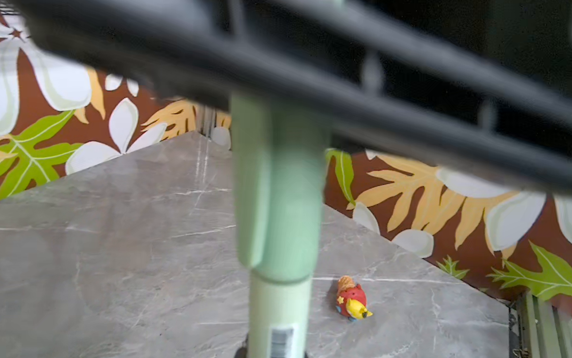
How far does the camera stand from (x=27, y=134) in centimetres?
47.6

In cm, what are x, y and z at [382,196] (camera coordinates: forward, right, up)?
(66.4, 19.0, -3.3)

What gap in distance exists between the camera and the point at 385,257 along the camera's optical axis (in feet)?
1.897

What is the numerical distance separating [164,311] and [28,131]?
1.097ft

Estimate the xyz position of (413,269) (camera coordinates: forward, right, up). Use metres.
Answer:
(0.571, 0.215, -0.145)

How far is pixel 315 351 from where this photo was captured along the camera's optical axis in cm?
40.2

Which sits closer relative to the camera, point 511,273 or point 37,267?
point 37,267

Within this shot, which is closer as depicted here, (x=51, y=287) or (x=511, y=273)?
(x=51, y=287)

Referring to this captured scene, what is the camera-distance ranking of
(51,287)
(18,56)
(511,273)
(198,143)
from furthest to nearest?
(198,143)
(511,273)
(18,56)
(51,287)

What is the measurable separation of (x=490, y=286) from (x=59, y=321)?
68.5cm

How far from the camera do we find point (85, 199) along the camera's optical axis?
511 mm

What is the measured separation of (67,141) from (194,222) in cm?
25.2

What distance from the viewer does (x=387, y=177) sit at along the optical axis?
2.120 feet

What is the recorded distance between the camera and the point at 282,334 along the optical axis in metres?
0.061

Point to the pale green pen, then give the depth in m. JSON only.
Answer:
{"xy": [276, 334], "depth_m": 0.061}

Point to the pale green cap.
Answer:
(278, 188)

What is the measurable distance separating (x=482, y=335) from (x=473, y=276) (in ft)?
0.525

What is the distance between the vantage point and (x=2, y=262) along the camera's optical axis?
0.389m

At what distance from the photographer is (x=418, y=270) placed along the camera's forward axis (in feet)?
1.872
